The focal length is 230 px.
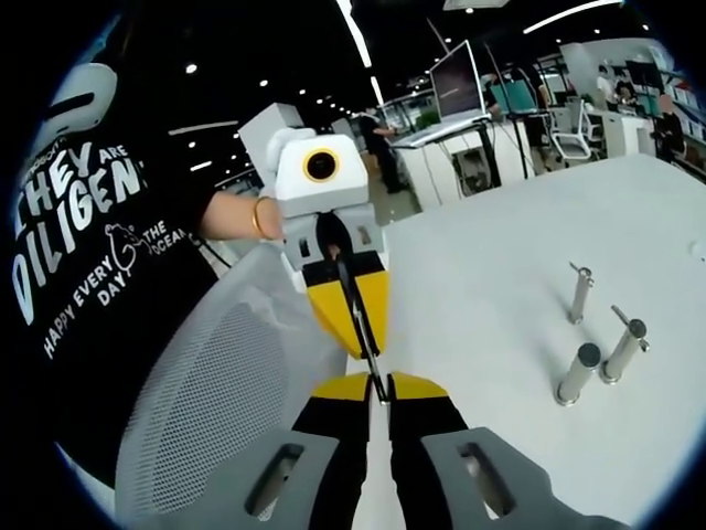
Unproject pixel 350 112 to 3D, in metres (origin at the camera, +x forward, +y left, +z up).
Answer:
(4.009, 0.353, 3.210)

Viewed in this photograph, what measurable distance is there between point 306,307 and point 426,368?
7.42 inches

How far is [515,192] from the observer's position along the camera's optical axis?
43.5 centimetres

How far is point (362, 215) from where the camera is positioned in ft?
0.616

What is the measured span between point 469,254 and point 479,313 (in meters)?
0.122

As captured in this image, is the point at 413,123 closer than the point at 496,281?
No

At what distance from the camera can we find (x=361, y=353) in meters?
0.114

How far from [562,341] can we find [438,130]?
1.903 ft

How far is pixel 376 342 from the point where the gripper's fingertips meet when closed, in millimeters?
26

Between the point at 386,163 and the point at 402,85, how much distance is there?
1966 mm

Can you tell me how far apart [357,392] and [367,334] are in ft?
0.113

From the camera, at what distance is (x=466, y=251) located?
34.7 cm

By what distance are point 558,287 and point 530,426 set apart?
16.7 centimetres

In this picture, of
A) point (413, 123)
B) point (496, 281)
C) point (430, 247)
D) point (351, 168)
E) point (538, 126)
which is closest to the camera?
point (351, 168)

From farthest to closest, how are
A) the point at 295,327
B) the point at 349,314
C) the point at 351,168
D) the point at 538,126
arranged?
the point at 538,126, the point at 295,327, the point at 351,168, the point at 349,314

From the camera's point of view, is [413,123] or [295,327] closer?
[295,327]

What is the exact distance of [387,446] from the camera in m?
0.160

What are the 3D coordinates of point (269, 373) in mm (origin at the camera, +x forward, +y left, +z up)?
(238, 115, -123)

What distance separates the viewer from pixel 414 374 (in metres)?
0.215

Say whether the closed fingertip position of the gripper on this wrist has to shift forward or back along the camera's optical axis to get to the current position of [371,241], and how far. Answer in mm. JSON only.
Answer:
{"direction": "forward", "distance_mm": 41}

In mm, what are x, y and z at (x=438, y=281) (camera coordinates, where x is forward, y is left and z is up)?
(318, -99, -17)

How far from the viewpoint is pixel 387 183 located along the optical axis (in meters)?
3.639

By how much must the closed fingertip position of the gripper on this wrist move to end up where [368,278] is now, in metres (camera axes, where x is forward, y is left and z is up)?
(0.014, 0.003, 0.056)

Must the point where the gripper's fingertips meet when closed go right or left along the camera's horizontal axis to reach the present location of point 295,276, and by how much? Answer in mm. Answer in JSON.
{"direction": "left", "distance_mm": 52}

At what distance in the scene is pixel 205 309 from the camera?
0.684 feet

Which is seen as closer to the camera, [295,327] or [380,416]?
[380,416]

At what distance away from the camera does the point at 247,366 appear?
0.219 meters
